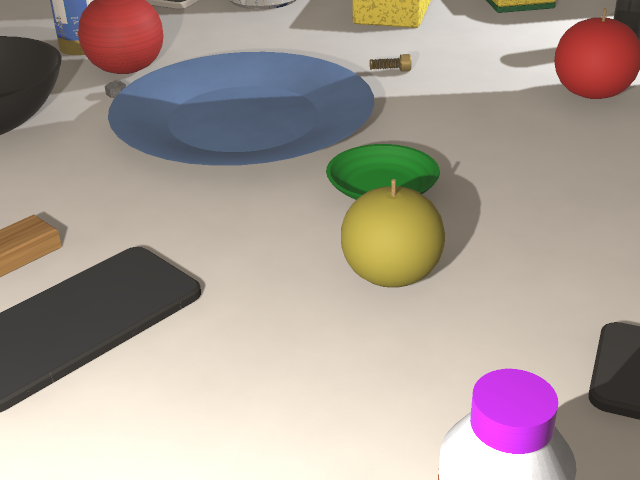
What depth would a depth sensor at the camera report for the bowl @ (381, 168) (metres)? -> 0.662 m.
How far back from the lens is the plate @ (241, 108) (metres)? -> 0.755 m.
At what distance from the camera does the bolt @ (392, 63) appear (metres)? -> 0.812 m.
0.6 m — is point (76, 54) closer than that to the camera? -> No.
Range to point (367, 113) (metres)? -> 0.709 m.
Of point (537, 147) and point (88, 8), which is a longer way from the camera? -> Point (88, 8).
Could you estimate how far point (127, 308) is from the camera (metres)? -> 0.522 m.
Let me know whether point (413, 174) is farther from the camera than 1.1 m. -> No.
